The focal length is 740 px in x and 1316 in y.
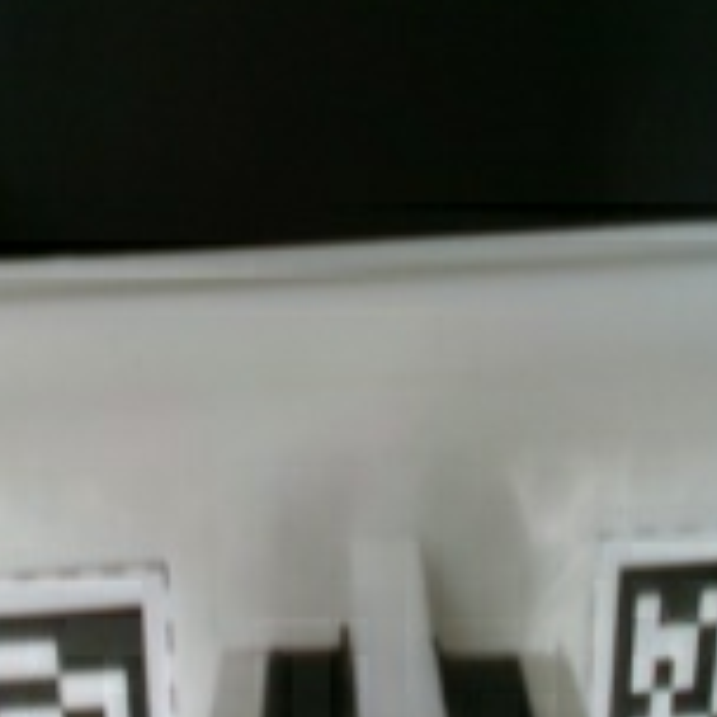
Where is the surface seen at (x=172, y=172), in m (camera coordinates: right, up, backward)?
(-0.033, 0.019, -0.131)

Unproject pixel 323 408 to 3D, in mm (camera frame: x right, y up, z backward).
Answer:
(-5, -4, -112)

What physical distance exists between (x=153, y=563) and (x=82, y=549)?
0.01 m

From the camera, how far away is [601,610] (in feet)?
0.40

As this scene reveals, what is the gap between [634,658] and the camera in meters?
0.12

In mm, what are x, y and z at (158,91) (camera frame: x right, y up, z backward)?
(-35, 26, -129)

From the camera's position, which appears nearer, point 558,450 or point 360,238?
point 558,450

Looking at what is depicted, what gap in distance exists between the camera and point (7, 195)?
0.425 ft

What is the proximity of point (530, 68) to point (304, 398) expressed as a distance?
2.18 inches

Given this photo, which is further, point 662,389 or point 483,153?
point 483,153

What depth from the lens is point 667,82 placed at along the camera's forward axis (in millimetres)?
136

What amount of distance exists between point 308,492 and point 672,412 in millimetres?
56

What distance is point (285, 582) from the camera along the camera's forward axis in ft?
0.39

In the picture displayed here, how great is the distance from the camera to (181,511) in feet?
0.38

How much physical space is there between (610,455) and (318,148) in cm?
5.7

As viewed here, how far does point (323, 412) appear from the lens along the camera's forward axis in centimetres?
11.3

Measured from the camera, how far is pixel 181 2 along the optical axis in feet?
0.41

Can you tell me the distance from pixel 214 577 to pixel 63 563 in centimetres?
2.3

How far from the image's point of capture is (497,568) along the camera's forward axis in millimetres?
120
